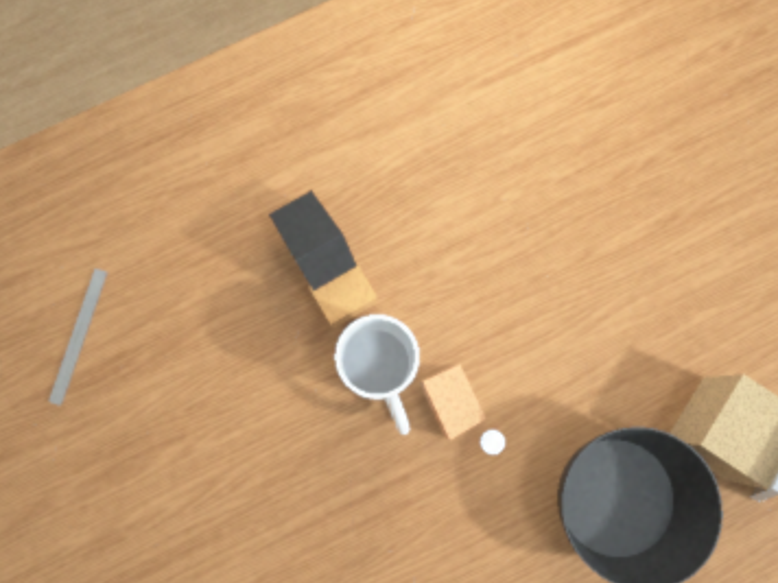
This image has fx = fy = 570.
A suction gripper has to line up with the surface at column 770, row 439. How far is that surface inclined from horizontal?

About 0°.

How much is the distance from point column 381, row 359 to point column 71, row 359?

About 12 inches.

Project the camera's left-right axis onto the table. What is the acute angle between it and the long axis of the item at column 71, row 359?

About 74°.

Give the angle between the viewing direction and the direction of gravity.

About 11°.

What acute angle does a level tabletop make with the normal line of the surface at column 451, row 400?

About 50°.

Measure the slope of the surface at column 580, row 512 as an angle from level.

About 0°.

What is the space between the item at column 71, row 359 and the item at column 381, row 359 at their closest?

About 10 inches.

